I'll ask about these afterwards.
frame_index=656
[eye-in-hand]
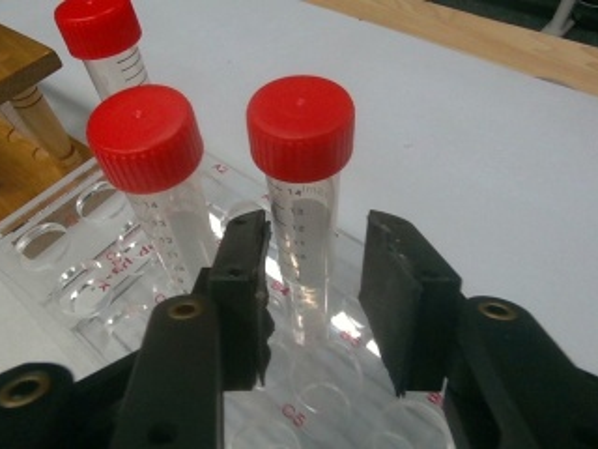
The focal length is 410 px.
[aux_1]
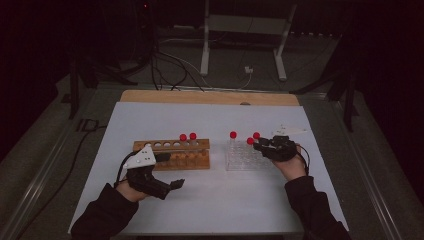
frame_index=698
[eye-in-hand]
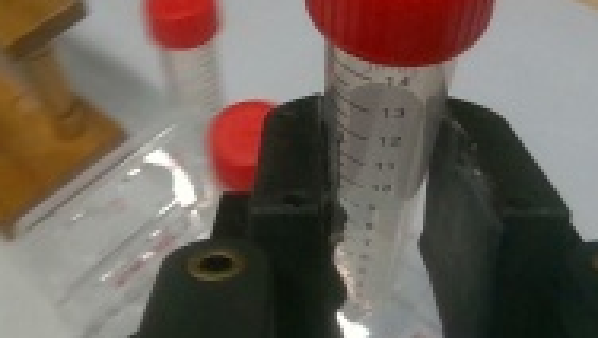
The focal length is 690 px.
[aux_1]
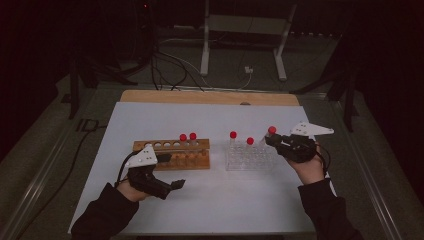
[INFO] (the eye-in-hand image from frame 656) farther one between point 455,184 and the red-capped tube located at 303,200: point 455,184
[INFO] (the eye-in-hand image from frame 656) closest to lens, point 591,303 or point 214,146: point 591,303
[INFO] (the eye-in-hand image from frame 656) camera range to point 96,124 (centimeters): 7
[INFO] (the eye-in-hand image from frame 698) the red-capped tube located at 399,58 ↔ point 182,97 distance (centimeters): 15
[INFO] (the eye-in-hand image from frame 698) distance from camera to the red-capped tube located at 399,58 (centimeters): 6
